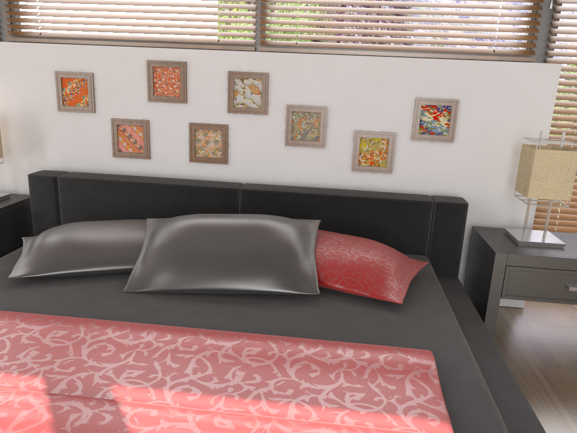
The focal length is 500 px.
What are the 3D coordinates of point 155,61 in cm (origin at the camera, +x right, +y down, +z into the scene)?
(-66, -76, 246)

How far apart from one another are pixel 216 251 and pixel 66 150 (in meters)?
1.30

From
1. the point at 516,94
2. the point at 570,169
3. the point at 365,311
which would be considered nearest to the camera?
the point at 365,311

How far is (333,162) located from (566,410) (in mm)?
1419

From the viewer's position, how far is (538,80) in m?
2.30

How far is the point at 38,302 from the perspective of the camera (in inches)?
67.3

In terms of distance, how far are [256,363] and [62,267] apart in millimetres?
953

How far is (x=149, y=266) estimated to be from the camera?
1.86m

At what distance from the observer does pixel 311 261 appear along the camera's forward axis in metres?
1.91

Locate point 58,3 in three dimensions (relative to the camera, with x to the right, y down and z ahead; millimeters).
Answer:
(-1280, -1182, 2778)

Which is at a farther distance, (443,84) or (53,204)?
(53,204)

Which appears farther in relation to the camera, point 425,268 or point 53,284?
point 425,268

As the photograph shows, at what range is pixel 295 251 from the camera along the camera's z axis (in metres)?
1.88

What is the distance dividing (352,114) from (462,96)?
1.70ft

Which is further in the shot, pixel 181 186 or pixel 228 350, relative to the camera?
pixel 181 186

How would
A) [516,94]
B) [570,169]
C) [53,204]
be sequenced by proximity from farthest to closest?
[53,204]
[516,94]
[570,169]

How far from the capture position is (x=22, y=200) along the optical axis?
257 cm

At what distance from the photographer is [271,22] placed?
103 inches

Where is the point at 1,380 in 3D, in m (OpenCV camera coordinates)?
(-0.71, 0.40, 1.23)

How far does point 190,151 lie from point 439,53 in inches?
54.5

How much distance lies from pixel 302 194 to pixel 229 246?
619 millimetres

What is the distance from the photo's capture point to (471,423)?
1.19 m

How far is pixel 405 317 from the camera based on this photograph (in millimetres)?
1721
